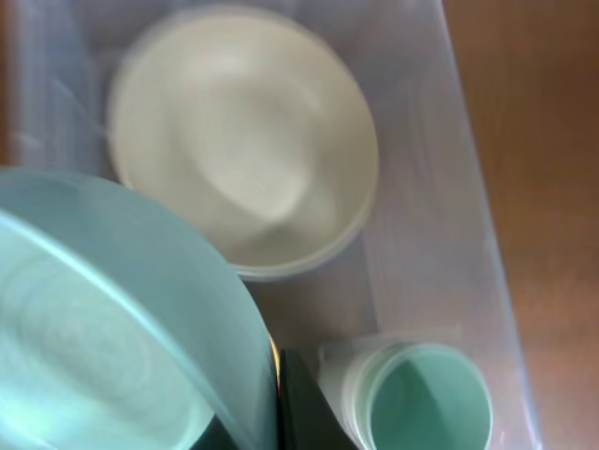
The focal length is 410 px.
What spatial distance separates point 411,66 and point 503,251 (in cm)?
22.2

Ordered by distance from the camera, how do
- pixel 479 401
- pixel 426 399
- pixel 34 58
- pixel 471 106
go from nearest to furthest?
pixel 479 401, pixel 426 399, pixel 34 58, pixel 471 106

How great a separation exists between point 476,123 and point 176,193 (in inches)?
14.04

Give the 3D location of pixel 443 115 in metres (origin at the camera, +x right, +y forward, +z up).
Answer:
(0.164, 0.470, 0.125)

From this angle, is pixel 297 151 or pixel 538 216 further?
pixel 538 216

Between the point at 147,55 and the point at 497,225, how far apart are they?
1.269 feet

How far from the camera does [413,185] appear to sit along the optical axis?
437 mm

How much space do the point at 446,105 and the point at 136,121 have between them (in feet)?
1.131

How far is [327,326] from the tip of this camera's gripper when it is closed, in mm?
287

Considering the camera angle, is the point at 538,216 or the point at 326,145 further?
the point at 538,216

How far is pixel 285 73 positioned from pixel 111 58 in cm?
16.6

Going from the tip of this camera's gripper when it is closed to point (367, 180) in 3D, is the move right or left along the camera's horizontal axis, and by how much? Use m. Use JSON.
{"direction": "right", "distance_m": 0.063}

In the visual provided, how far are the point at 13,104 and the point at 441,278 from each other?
0.435 m

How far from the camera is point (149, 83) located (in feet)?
0.987

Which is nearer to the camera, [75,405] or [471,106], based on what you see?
[75,405]

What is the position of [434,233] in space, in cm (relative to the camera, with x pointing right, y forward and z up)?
(14.0, 43.0, -0.8)

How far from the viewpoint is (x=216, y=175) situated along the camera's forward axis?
343 mm

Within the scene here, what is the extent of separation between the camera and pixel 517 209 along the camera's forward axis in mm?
467

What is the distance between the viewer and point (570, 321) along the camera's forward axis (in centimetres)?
45.0

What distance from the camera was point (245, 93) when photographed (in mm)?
353

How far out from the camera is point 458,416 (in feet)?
0.867

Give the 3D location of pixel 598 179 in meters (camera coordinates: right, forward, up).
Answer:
(0.366, 0.513, 0.056)

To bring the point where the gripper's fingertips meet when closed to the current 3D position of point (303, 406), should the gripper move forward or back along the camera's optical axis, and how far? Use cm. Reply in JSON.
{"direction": "back", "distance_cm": 2.9}

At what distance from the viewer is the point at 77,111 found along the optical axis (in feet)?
1.168

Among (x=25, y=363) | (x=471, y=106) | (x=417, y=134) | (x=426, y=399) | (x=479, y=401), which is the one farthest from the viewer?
(x=471, y=106)

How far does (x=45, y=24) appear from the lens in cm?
36.4

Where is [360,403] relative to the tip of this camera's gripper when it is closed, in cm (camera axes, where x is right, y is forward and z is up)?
(4.4, 15.9, -7.7)
